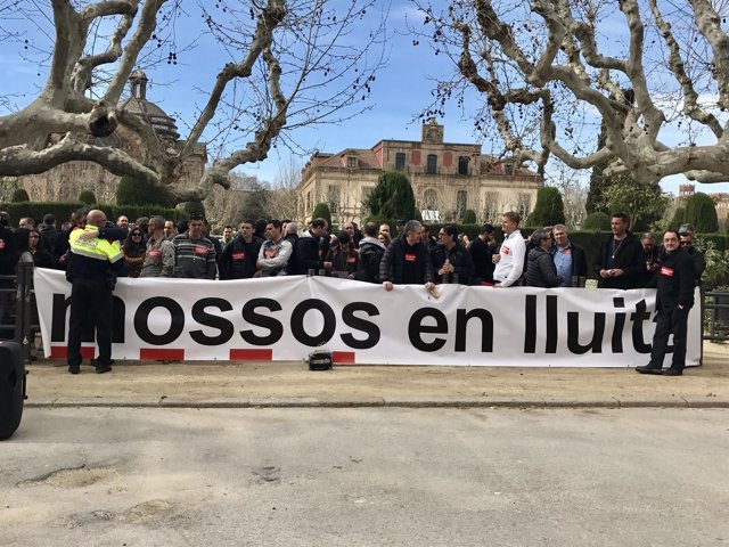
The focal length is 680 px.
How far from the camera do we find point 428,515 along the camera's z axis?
4207 millimetres

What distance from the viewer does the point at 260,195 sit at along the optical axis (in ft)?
262

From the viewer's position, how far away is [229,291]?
29.1 ft

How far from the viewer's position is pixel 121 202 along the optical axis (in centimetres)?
3033

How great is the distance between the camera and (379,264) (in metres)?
9.58

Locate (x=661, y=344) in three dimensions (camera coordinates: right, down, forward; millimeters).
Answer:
(3900, 936, 8914)

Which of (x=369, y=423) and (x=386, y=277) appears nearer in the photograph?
(x=369, y=423)

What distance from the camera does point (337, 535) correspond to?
12.8 feet

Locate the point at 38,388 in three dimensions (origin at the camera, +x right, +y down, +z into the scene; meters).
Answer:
(-3.52, 1.23, 7.31)

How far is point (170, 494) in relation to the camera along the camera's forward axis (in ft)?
14.8

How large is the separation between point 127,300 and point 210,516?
521cm

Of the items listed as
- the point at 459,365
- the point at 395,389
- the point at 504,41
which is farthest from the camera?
the point at 504,41

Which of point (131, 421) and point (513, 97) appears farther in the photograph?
point (513, 97)

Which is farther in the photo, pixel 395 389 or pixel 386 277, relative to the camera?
pixel 386 277

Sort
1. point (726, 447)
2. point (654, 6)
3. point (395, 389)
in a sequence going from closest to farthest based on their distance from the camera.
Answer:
point (726, 447) < point (395, 389) < point (654, 6)

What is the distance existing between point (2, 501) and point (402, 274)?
594 cm

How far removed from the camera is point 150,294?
28.8 feet

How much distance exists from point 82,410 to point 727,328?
9.97 metres

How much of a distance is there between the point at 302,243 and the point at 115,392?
3469 millimetres

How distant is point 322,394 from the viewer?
729 cm

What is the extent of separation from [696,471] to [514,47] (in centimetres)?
798

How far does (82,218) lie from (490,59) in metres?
7.56

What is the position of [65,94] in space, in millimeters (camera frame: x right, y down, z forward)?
(-3713, -2228, 8422)
